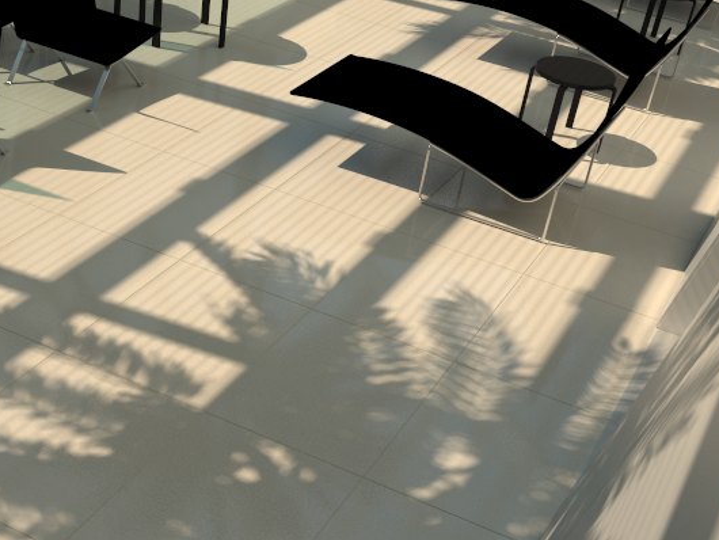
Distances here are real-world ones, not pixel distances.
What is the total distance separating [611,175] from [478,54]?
2229 mm

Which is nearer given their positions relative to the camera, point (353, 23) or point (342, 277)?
point (342, 277)

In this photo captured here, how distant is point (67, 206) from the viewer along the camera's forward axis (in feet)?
22.7

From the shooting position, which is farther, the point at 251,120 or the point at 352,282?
the point at 251,120

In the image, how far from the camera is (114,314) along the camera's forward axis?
5993mm

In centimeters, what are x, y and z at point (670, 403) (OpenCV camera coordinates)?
(86, 37, 333)

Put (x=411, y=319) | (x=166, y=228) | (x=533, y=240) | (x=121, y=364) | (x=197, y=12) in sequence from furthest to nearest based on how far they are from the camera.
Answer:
1. (x=197, y=12)
2. (x=533, y=240)
3. (x=166, y=228)
4. (x=411, y=319)
5. (x=121, y=364)

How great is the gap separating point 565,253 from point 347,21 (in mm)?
3991

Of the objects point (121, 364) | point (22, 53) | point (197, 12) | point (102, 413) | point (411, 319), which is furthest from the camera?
point (197, 12)

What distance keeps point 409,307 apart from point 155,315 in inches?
54.7

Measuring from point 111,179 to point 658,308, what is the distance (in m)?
3.32

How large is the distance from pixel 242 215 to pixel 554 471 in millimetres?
2665

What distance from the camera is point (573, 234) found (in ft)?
24.9

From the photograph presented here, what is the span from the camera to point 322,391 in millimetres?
5678

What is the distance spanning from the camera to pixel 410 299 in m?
6.58

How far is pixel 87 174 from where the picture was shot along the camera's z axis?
731 cm

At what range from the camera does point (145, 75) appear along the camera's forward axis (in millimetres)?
8826

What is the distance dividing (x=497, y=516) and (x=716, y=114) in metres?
5.70

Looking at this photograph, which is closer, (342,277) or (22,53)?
(342,277)

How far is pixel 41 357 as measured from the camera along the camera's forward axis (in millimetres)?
5564

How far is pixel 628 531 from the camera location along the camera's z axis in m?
2.51

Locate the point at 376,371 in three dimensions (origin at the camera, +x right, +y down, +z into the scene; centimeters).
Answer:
(8, 50, 590)

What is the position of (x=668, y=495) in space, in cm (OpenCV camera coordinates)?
(60, 44, 230)
